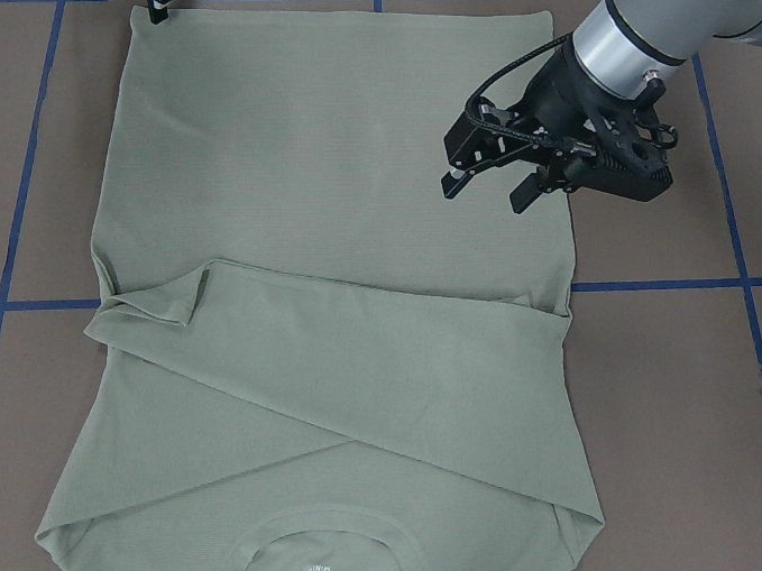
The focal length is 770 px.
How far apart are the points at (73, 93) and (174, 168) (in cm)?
16.4
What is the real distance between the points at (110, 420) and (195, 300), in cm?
13.9
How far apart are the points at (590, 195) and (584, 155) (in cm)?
36.8
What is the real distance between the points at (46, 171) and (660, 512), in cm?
75.0
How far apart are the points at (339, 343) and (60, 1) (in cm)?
56.7
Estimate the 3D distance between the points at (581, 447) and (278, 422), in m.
0.30
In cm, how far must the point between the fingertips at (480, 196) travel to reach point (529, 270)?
17.6
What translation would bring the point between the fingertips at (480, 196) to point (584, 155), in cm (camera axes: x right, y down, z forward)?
6.0, -2.9, -17.5
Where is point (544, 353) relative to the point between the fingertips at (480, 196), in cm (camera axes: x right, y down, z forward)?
7.0, 16.0, 8.1
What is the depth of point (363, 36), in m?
0.96
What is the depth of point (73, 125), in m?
0.90
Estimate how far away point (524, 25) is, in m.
0.98
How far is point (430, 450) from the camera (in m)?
0.76
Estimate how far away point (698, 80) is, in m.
0.97
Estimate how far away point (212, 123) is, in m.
0.91
